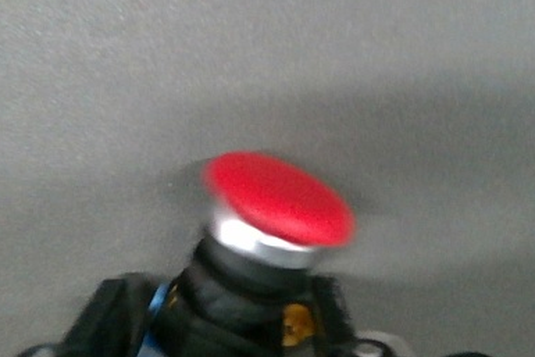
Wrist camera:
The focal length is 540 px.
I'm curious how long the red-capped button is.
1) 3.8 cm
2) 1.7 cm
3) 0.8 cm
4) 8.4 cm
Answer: 1
